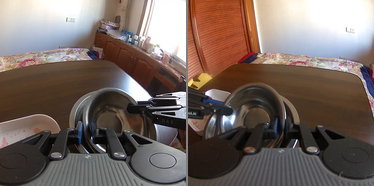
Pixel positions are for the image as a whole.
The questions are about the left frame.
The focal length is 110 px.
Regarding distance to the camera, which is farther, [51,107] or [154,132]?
[51,107]

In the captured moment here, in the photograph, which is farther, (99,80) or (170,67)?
(170,67)

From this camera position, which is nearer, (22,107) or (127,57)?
(22,107)

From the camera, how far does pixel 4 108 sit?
19.3cm

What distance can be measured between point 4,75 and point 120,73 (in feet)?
1.52

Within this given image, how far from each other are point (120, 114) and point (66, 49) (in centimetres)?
127.1

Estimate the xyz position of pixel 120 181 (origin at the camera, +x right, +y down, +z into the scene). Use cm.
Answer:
(1.4, 4.4, 3.8)

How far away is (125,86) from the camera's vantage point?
0.37 m

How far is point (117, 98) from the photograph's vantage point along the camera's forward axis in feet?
0.63

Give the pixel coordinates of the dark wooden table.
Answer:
[44, 86]

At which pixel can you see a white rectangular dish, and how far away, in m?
[23, 125], 0.163 m

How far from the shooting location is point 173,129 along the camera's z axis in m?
0.25

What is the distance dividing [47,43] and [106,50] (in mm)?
1079

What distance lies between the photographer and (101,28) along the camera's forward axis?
71.64 inches

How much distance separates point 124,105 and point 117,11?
2417 mm

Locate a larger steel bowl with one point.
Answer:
(75, 113)

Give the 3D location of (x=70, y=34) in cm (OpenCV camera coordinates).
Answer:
(-40.5, -111.1, 177.3)

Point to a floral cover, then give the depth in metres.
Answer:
(37, 57), 1.005 metres

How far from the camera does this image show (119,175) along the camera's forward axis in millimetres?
43

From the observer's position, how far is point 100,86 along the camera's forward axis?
33.8cm

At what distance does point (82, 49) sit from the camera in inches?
52.07
